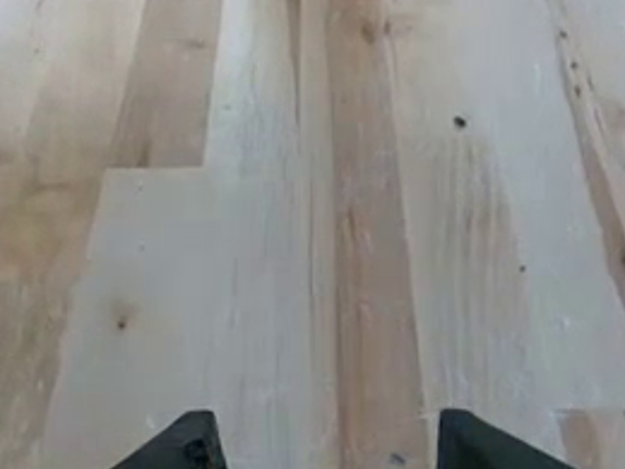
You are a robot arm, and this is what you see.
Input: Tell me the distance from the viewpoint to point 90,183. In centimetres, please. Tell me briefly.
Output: Around 34.7 centimeters.
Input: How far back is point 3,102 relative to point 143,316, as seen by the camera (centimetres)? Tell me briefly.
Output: My estimate is 9.5 centimeters.
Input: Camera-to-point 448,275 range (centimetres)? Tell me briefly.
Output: Roughly 30.8 centimeters.
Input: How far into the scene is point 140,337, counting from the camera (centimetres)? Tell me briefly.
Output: The depth is 28.8 centimeters.
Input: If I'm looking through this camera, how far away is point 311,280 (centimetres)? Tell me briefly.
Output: It's about 30.6 centimeters away.
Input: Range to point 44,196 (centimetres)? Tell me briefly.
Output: 34.1 centimeters from the camera.
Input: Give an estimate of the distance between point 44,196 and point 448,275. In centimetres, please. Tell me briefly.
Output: Roughly 17.8 centimeters.
